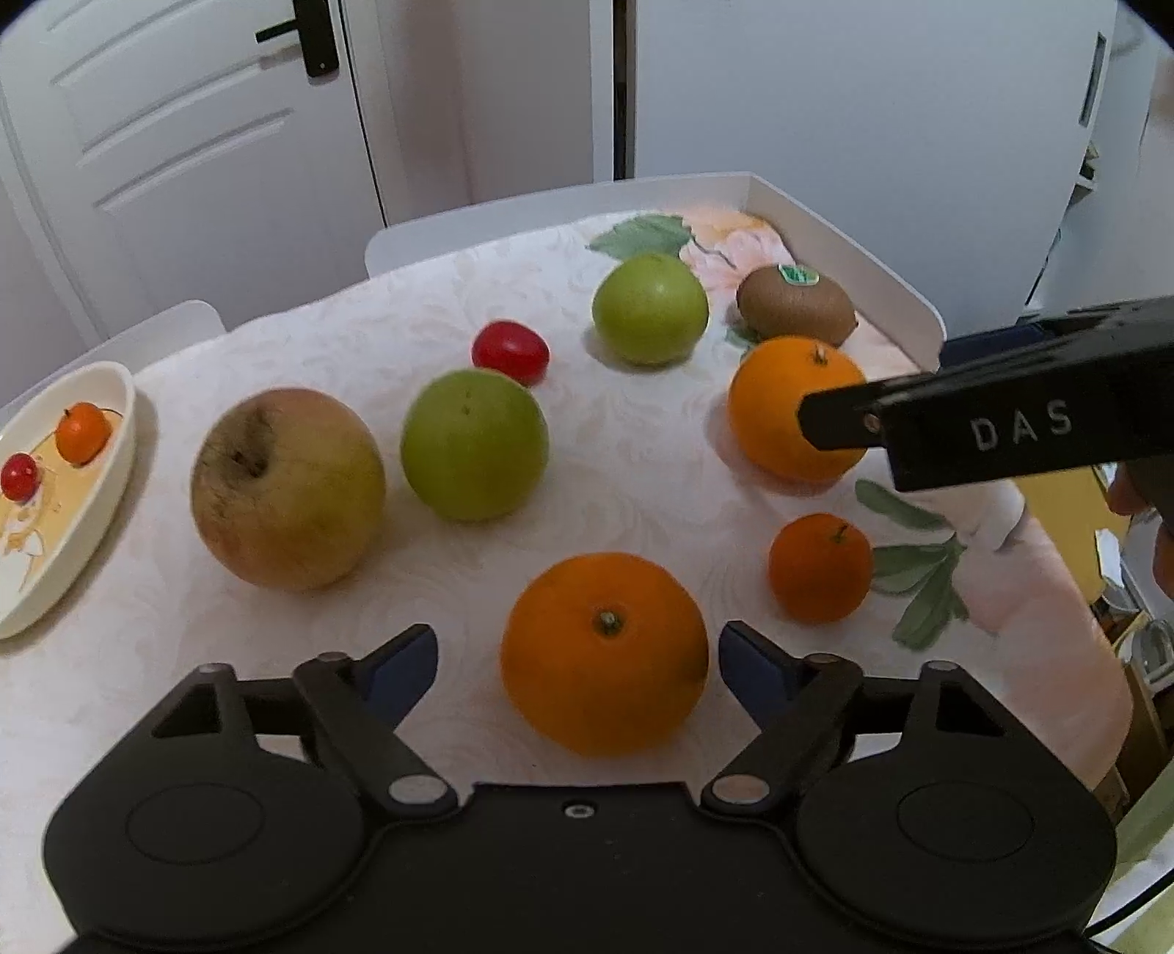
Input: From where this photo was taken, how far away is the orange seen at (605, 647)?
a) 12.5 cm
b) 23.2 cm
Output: a) 12.5 cm
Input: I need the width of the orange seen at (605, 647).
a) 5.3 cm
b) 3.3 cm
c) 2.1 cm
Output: a) 5.3 cm
